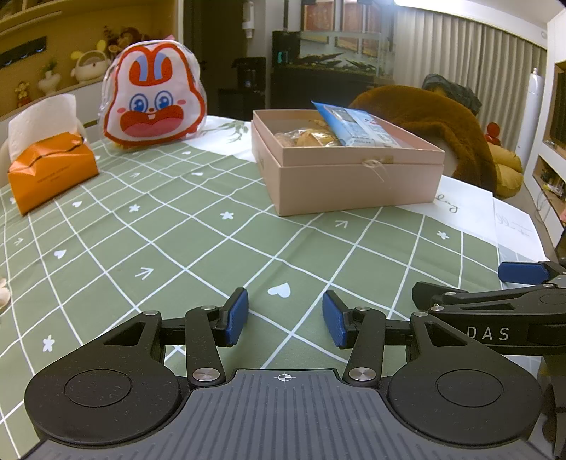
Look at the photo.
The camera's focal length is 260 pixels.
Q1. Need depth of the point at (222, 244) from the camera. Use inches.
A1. It's 8.5 in away.

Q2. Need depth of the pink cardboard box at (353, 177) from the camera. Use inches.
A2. It's 9.6 in away.

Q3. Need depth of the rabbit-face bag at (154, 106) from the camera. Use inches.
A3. It's 15.6 in away.

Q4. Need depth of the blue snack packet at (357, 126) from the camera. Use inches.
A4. It's 11.4 in away.

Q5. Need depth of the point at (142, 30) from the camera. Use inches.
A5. It's 40.6 in away.

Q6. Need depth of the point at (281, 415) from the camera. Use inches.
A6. It's 1.9 in away.

